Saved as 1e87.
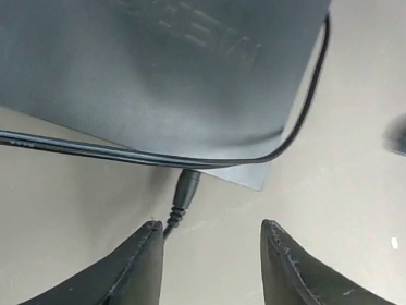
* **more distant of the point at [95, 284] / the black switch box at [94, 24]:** The black switch box at [94, 24].
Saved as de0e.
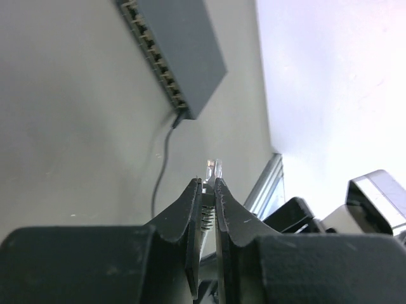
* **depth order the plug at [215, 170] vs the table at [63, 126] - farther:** The table.
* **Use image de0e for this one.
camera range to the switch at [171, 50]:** 25.2 cm.
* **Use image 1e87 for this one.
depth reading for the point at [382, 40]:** 23.2 cm.
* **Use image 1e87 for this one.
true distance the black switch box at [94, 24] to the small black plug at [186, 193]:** 7.9 cm.
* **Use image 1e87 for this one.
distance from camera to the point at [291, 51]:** 20.7 cm.
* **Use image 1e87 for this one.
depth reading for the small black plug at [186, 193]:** 18.9 cm.
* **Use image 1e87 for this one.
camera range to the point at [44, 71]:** 16.0 cm.
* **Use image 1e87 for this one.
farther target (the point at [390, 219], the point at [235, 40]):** The point at [390, 219].
